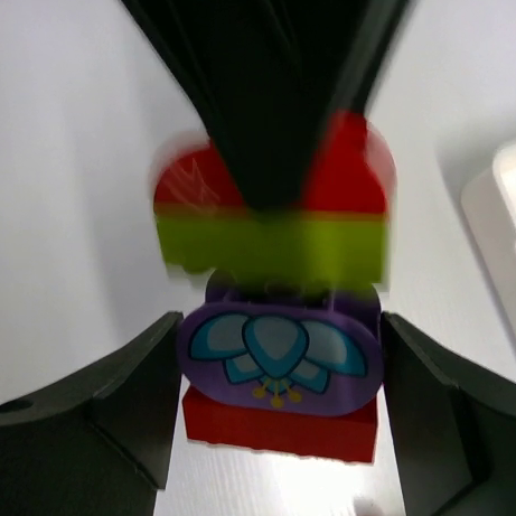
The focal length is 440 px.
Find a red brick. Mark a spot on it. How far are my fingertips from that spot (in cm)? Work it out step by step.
Where the fingertips would meet: at (281, 325), depth ≈ 14.9 cm
Red brick: at (279, 422), depth ≈ 13.3 cm
Forward = object depth − fingertip depth = 13.3 − 14.9 = -1.6 cm
Right of the fingertips ≈ -0.1 cm
Down from the fingertips ≈ 2.7 cm
Distance = √(forward² + right² + down²) = √((-1.6)² + (-0.1)² + 2.7²) = 3.1 cm
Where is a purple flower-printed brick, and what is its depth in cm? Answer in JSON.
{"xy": [279, 347], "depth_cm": 12.2}
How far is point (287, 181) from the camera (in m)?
0.098
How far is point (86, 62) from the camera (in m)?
0.297
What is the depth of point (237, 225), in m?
0.112
